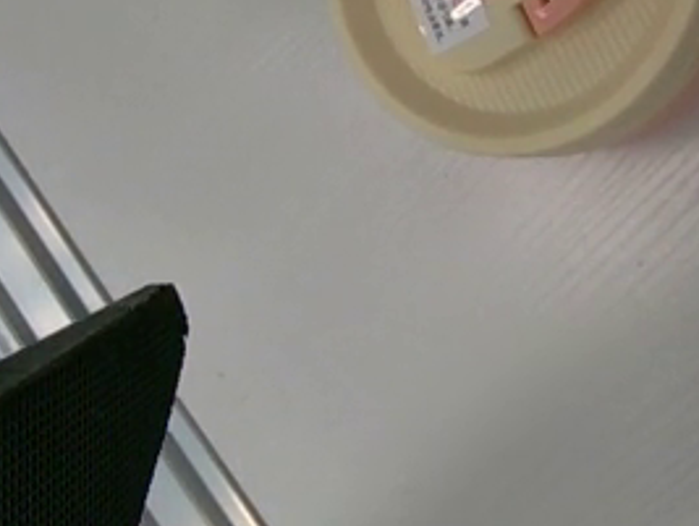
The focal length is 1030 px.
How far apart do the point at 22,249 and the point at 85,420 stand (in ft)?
1.165

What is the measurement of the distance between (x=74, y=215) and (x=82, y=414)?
0.335 m

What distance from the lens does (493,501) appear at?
1.181ft

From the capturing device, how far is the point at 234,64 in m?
0.399

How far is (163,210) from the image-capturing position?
42.2 centimetres

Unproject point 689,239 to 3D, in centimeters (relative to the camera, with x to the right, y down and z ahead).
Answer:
(10.8, -0.7, 31.5)

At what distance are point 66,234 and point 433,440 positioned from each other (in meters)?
0.183

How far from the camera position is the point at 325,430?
1.289ft

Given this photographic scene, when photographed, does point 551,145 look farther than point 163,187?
No

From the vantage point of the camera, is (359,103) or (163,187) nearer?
(359,103)

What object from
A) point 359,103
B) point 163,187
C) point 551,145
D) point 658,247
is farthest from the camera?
point 163,187

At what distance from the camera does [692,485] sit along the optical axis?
0.323m

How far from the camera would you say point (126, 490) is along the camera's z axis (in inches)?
5.45

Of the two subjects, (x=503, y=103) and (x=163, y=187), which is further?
(x=163, y=187)

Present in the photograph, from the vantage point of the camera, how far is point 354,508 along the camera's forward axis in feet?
1.277

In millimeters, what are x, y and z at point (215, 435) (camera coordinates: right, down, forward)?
(-50, 66, 419)

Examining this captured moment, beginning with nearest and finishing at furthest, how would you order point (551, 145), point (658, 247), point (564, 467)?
point (551, 145) → point (658, 247) → point (564, 467)

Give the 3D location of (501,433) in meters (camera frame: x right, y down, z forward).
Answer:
(0.053, 0.058, 0.356)

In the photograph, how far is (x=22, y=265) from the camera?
46.3 centimetres

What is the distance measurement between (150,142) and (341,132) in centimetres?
8.9

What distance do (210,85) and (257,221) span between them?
0.057 m

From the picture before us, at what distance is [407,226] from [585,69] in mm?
117

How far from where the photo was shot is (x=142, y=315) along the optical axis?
0.143m
